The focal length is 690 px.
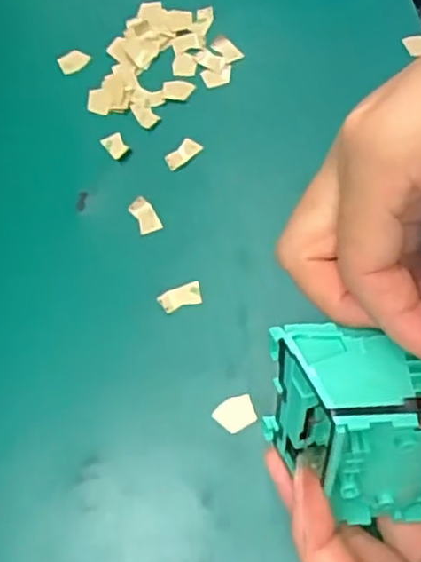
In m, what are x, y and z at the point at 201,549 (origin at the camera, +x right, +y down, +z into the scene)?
(-0.003, 0.110, 0.300)

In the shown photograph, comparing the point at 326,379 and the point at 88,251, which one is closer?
the point at 326,379

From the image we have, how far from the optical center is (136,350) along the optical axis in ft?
1.087

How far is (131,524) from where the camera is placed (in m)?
0.307

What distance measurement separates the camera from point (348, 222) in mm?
209

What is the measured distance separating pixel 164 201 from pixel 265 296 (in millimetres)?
73

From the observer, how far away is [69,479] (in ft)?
1.044

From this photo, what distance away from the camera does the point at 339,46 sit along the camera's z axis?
2.525ft

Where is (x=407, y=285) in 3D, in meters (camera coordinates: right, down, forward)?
(0.062, 0.001, 0.216)

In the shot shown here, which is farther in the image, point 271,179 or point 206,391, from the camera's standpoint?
point 271,179

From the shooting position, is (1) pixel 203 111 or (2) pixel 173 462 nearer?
(2) pixel 173 462

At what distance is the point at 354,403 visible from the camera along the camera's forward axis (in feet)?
0.707

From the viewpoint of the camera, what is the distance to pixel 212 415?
12.61 inches

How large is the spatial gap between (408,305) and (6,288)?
21.3 centimetres

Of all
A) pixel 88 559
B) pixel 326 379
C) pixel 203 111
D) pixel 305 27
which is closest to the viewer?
pixel 326 379

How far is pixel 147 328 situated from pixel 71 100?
5.85 inches

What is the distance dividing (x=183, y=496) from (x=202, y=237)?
4.87 inches

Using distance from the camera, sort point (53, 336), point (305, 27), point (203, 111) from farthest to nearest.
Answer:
point (305, 27) > point (203, 111) > point (53, 336)

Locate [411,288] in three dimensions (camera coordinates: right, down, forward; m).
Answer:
(0.064, 0.002, 0.216)

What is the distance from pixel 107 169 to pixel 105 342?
3.81 inches

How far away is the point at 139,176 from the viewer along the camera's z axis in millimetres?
367

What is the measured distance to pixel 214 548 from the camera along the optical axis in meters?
0.299

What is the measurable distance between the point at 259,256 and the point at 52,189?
0.118 meters
